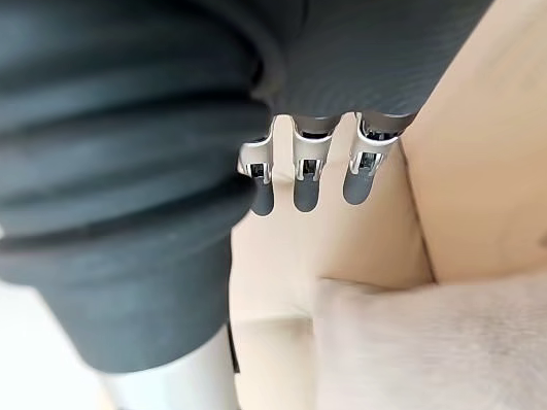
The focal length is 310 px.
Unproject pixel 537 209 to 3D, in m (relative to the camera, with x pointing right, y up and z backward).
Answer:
(0.217, -0.004, -0.252)

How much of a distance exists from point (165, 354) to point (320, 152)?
12.5 centimetres

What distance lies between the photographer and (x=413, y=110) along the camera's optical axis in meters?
0.087

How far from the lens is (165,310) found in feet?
0.203

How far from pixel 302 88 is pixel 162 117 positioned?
0.035 metres

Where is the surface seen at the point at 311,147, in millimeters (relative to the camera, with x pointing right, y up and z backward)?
(20, 29, -162)

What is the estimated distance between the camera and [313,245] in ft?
1.468

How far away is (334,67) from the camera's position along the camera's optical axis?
2.59 inches

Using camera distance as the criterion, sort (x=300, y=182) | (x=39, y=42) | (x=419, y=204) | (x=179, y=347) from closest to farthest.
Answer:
(x=39, y=42), (x=179, y=347), (x=300, y=182), (x=419, y=204)

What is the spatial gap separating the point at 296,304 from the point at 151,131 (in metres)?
0.409

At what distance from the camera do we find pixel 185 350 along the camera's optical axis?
0.065 meters

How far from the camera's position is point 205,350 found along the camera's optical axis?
0.226ft

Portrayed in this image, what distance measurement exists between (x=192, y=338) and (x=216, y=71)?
0.052 metres

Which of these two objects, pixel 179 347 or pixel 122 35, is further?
pixel 179 347

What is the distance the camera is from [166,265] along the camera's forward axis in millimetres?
59

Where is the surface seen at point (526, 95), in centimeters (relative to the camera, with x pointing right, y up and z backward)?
(21.3, 9.2, -26.5)

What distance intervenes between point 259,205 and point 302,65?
0.114 m

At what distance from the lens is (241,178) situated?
6.3 cm

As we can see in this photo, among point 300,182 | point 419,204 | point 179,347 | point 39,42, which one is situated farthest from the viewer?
point 419,204

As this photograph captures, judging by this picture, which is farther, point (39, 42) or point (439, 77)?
point (439, 77)

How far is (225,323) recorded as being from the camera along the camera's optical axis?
2.93 inches

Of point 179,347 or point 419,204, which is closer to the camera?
point 179,347

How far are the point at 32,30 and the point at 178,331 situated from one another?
5.4 centimetres
